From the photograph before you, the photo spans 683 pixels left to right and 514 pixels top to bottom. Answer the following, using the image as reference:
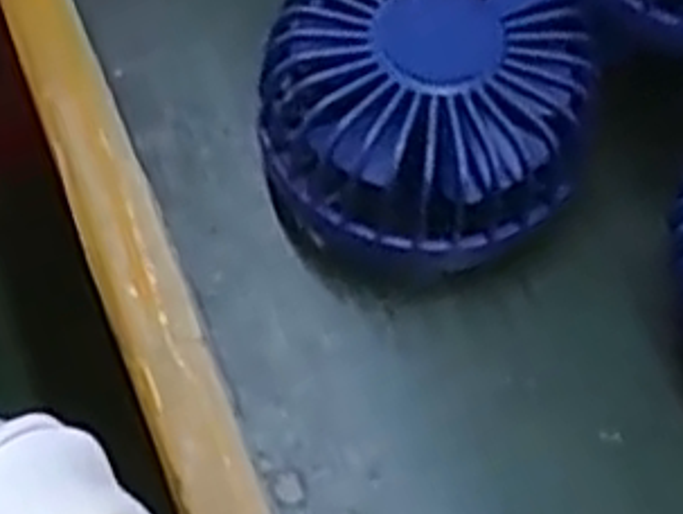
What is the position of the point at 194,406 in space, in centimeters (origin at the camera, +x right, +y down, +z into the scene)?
(-3.8, 3.9, 34.4)

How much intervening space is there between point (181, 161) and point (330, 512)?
0.361 ft

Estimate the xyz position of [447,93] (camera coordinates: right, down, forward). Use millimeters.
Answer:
(26, -40, 329)

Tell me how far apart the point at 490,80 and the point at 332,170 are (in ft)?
0.147

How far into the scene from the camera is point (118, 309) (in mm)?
352

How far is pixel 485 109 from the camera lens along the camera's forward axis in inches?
13.08

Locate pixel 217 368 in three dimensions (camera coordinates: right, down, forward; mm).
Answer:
(-33, 29, 347)

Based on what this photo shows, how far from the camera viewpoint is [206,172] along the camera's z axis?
1.225 feet

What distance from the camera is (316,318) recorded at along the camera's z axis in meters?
0.354

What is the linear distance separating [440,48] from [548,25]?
0.029 meters

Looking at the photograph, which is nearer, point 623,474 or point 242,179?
point 623,474

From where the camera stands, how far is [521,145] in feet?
1.099

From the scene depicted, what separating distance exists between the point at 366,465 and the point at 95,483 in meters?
0.073

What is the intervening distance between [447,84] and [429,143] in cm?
1.6

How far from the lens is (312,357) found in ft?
1.145

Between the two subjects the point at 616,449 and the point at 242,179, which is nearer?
the point at 616,449

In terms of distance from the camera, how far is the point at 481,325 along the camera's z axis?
354 mm

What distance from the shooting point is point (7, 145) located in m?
1.011

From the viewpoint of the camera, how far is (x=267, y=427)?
0.336m

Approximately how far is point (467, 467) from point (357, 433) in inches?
1.16
